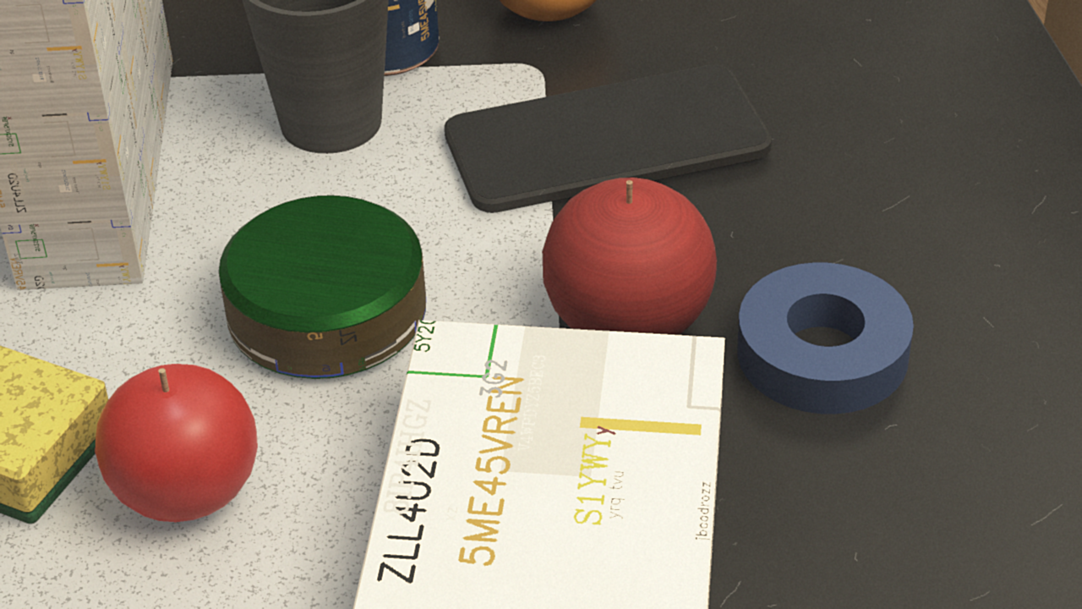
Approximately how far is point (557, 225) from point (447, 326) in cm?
6.7

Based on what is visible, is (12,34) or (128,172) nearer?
(12,34)

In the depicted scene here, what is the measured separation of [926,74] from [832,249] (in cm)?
14.0

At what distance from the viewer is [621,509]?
72.7 centimetres

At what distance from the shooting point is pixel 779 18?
40.46 inches

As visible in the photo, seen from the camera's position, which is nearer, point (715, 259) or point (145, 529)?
point (145, 529)

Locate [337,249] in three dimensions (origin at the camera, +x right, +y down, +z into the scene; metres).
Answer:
(-0.085, -0.023, 0.849)

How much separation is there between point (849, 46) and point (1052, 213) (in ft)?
0.498

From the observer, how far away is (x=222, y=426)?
2.486 feet

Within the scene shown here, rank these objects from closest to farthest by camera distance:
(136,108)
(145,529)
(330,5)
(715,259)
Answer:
(145,529) < (715,259) < (136,108) < (330,5)

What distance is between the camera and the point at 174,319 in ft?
2.859

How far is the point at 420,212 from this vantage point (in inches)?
36.21

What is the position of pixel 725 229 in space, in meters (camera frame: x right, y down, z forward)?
(0.082, -0.033, 0.908)

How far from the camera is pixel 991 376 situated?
0.836 m

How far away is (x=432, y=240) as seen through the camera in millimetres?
905

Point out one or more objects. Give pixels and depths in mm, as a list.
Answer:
- phone (604, 137): 944 mm

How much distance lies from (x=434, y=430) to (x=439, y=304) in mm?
126

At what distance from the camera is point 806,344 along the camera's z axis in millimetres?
825
